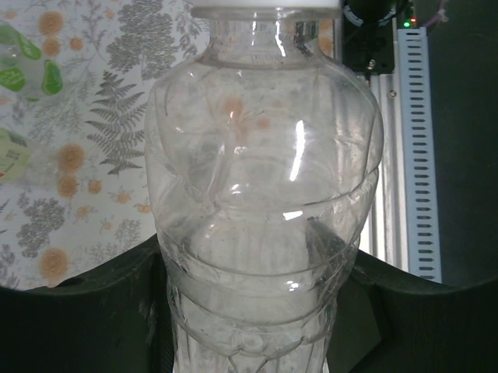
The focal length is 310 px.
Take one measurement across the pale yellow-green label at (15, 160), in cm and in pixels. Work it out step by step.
Real size ~ 5.3 cm
Edges: (15, 134), (15, 179)
Size in pixels = 179 - 134 = 45 px
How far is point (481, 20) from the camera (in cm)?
43.5
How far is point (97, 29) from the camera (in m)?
0.46
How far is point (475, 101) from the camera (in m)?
0.42
